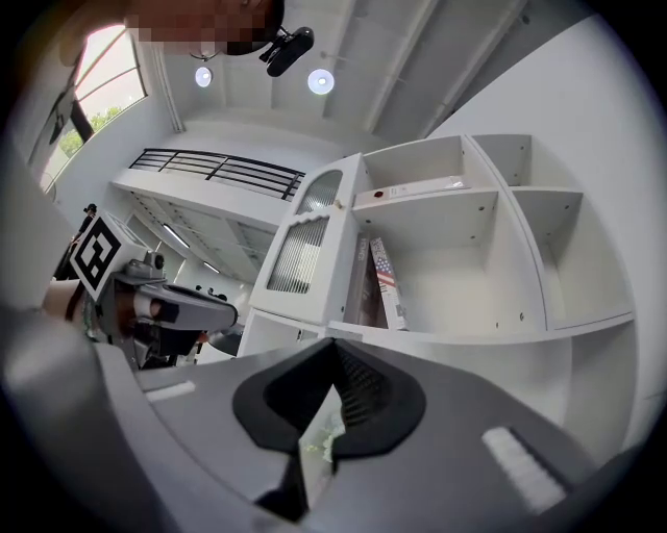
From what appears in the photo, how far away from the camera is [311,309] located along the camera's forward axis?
0.337 m

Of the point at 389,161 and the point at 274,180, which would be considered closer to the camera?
the point at 389,161

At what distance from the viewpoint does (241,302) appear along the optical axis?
4.880 m

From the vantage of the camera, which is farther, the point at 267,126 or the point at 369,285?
the point at 267,126

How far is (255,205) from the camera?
2.048 meters

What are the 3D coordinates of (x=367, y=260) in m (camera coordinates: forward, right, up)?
(0.429, 0.090, 0.009)

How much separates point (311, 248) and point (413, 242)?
341mm

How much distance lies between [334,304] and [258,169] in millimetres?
3157

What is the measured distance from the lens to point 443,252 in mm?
483

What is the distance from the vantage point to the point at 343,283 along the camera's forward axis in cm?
38.3

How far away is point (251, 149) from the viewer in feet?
9.046

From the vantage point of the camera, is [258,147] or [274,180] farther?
[258,147]

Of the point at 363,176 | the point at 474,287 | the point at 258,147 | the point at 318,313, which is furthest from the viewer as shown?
the point at 258,147

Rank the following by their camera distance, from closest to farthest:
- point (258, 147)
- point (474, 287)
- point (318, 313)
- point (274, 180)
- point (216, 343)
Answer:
point (318, 313), point (474, 287), point (216, 343), point (274, 180), point (258, 147)

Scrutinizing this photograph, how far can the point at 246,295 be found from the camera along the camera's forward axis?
497.7 cm

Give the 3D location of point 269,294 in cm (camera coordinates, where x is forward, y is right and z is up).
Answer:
(43.4, -19.0, -8.8)

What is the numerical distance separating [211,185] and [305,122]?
2.405 meters

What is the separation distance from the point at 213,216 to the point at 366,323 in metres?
2.940

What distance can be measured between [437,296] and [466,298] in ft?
0.297

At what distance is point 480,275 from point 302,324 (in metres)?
0.542

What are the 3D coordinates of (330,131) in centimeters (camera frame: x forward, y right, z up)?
(296.7, -8.9, 301.7)

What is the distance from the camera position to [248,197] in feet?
6.741

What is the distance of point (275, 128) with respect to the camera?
279.7cm
